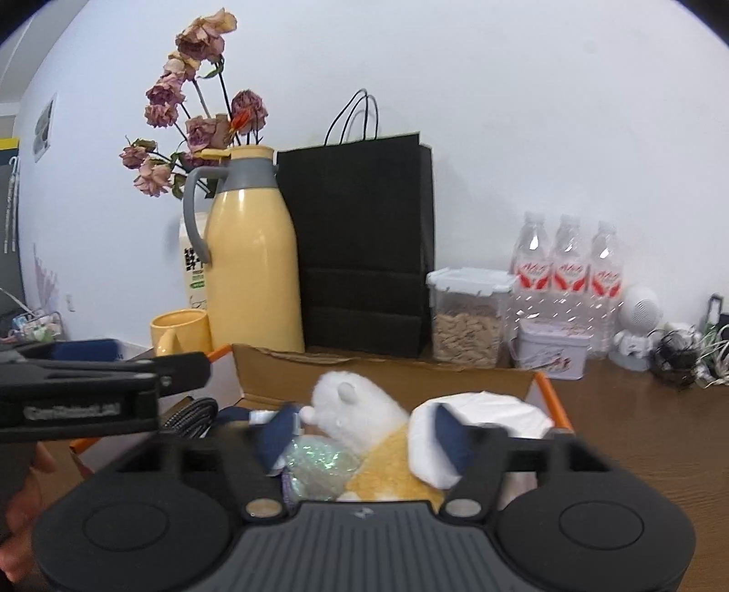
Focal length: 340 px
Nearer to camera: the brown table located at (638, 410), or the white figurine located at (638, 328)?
The brown table.
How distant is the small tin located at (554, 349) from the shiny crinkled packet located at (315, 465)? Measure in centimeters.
35.9 cm.
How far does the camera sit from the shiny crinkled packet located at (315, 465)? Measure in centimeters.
20.6 cm.
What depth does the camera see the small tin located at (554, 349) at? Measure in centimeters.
41.1 cm.
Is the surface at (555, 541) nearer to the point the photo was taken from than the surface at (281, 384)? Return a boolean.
True
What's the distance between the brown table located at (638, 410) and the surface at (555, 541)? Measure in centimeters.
42.3 cm.
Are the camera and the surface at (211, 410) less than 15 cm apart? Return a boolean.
False
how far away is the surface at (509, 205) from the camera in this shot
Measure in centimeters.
49.6 cm.
